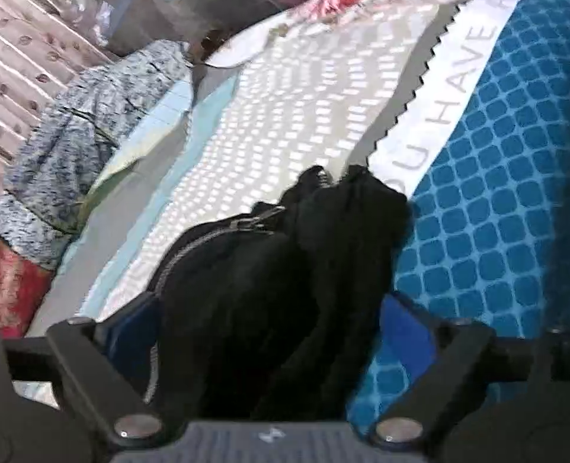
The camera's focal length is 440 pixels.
Input: What's the range from the camera to the spot at pixel <102, 254>, in mm? Answer in JSON.
Output: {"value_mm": 553}
Input: The spot at pixel <495, 435> further away than the spot at pixel <48, 246>? Answer in JSON.
Output: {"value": false}
Input: The spot at pixel <6, 73> is how far from the camera, in mm? Answer in JSON.
Output: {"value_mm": 1160}
Input: How far does the spot at pixel <92, 215> lie from the point of view of this shot, in mm? Answer in JSON.
Output: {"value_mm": 758}
Input: Compute the norm of the vector from the spot at pixel <60, 424> to the spot at pixel <48, 246>. (Unit: mm) Answer in JSON.
Output: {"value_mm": 800}
Input: the depth at the spot at pixel <60, 424>, in mm? Answer in JSON.
Output: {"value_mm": 54}
Input: Is the spot at pixel <227, 107> more than 190 mm from where the picture was taken? Answer in JSON.
Output: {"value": true}
